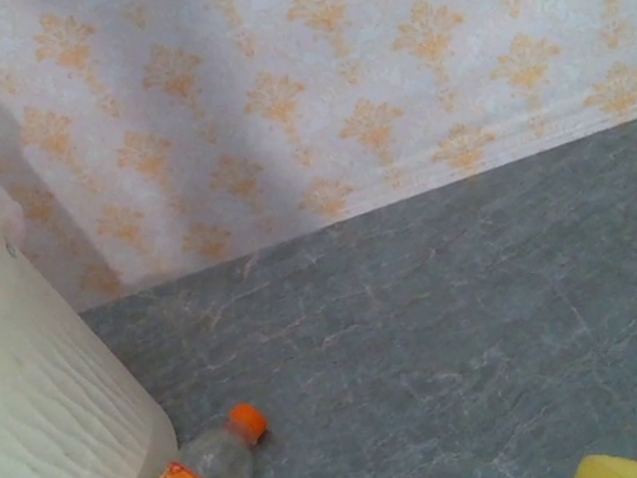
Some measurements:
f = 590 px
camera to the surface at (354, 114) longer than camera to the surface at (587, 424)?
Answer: Yep.
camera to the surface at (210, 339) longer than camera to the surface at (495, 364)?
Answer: Yep.
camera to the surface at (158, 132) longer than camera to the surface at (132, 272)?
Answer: Nope.
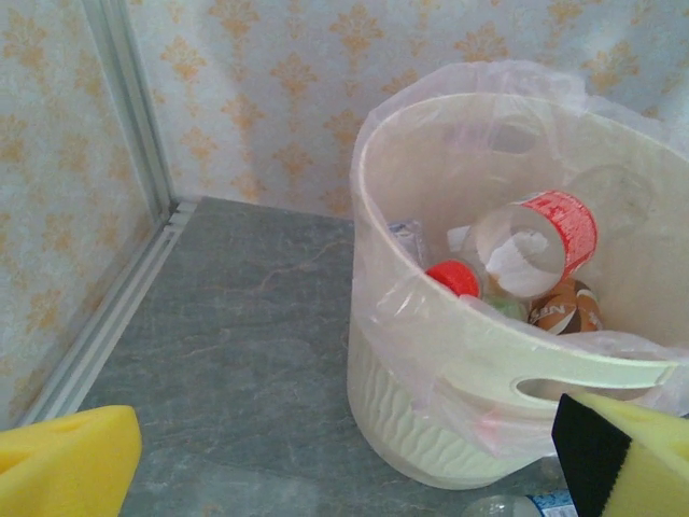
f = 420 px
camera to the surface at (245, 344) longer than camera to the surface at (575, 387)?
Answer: Yep.
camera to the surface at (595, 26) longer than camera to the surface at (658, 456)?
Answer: Yep.
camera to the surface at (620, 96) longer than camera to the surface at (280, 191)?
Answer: Nope.
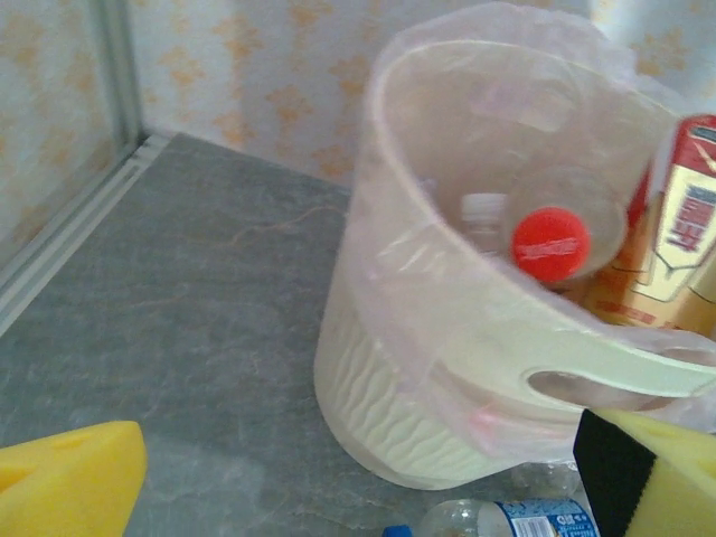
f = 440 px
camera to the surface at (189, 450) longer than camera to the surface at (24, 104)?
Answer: Nope.
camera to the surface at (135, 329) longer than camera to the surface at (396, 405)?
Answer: Yep.
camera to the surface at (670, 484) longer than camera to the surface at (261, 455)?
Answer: Nope.
